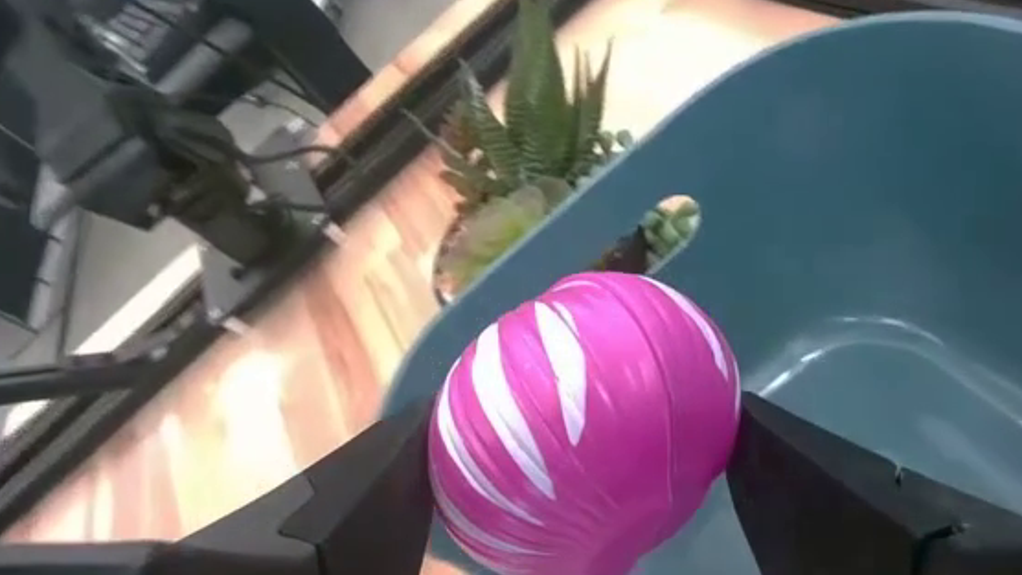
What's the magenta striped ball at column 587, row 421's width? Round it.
Around 5 cm across.
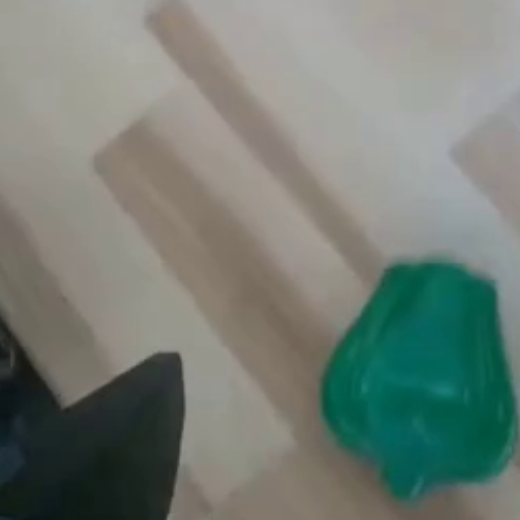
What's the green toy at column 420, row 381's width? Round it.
Around 4 cm across.
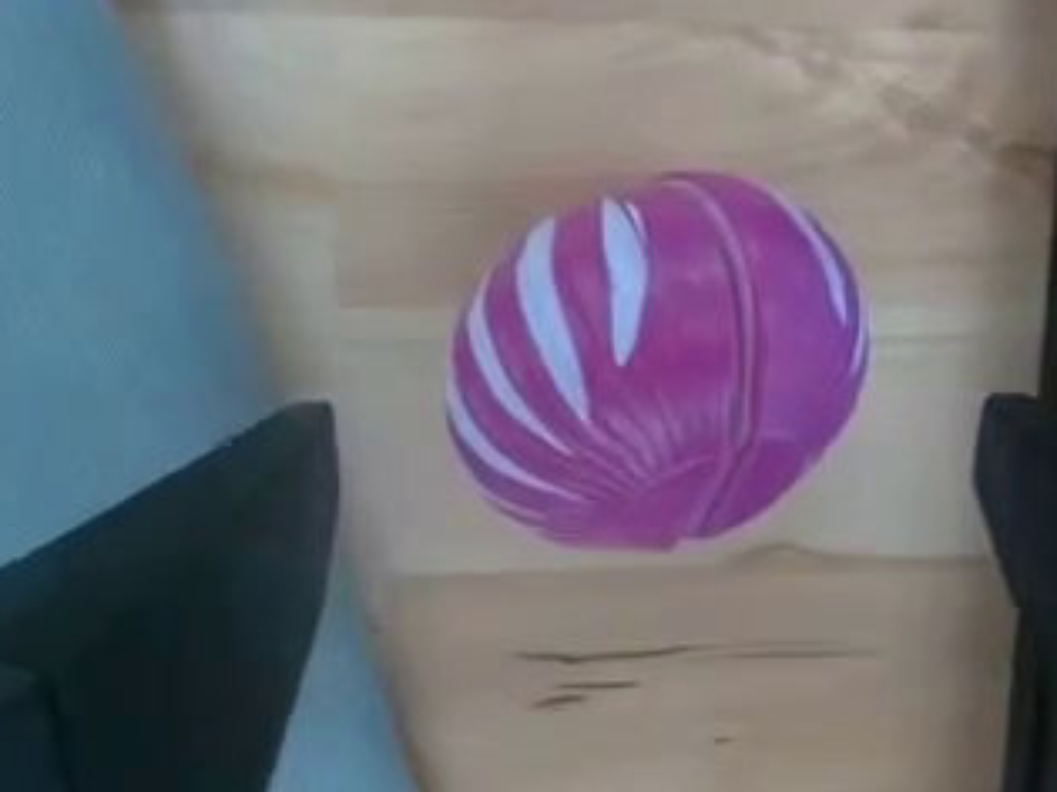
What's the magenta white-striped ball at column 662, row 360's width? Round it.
Around 5 cm across.
